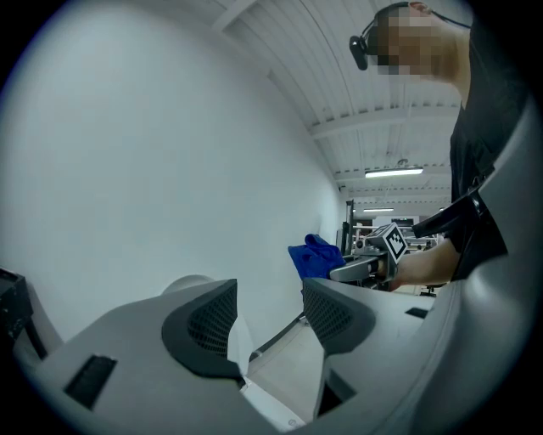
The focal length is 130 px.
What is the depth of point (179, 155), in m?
0.381
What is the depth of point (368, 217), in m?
3.813
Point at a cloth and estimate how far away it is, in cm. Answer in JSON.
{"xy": [316, 254], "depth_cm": 22.2}
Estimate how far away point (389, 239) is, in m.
0.202
